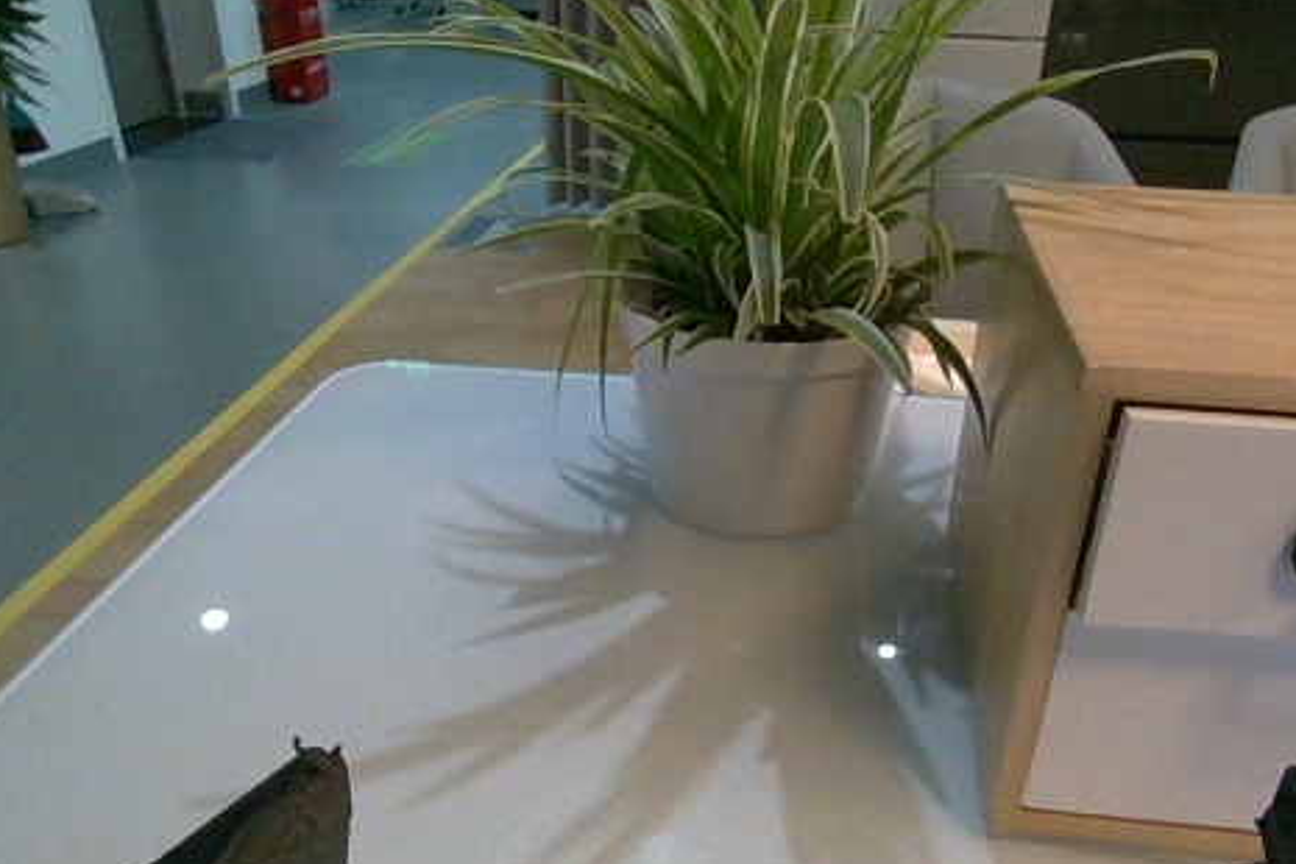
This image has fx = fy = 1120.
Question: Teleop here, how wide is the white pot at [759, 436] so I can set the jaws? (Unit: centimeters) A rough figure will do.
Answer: Around 14 cm across.

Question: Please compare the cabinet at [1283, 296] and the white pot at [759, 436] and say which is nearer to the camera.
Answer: Going with the cabinet.

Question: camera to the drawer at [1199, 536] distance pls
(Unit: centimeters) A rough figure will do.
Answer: Roughly 36 cm.

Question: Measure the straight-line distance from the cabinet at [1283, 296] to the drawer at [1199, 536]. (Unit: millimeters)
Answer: About 123 mm.

